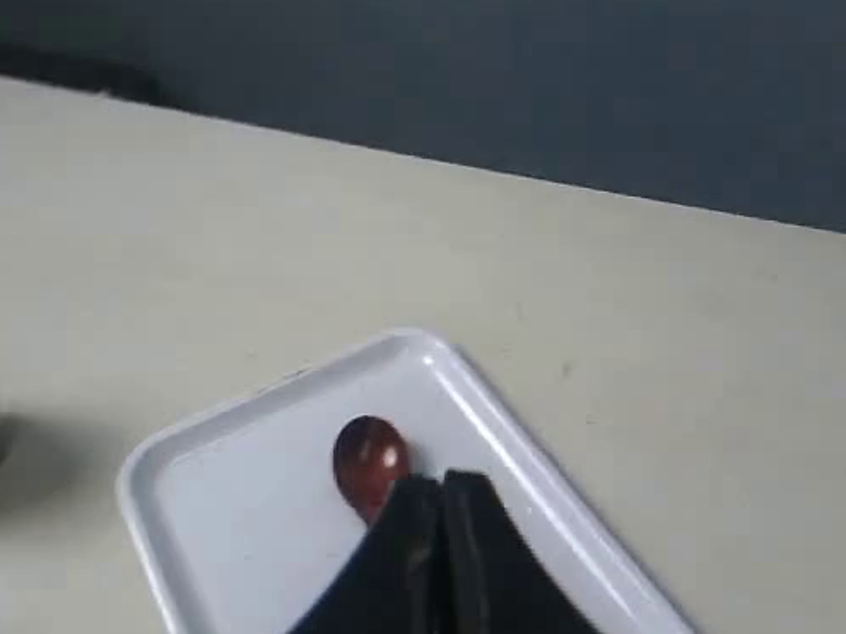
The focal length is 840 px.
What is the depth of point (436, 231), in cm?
59.2
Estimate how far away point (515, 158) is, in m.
0.913
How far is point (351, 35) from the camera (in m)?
0.911
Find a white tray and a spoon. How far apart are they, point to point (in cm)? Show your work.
White tray: at (241, 523), depth ≈ 42.6 cm
Spoon: at (371, 462), depth ≈ 43.2 cm
Difference in the image plane ≈ 7.1 cm
Depth difference = 43.2 − 42.6 = 0.6 cm
Distance = √(difference in the image plane² + depth difference²) = √(7.1² + 0.6²) = 7.1 cm
